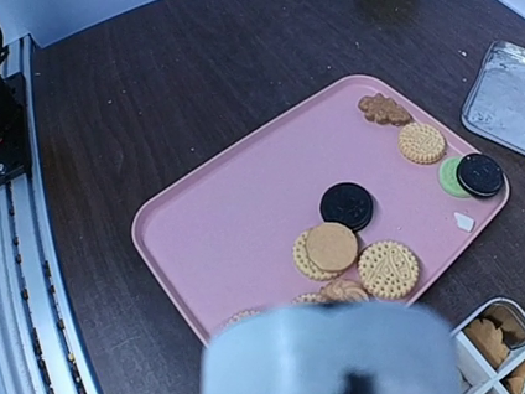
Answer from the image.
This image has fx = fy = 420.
Find the true width of the black cookie at (x=347, y=203).
A) 4.4 centimeters
B) 20.6 centimeters
C) 9.5 centimeters
A) 4.4 centimeters
Along the viewing direction, how far away is the tray at (x=217, y=234)?
A) 60.5 centimeters
B) 35.3 centimeters
C) 20.6 centimeters
B) 35.3 centimeters
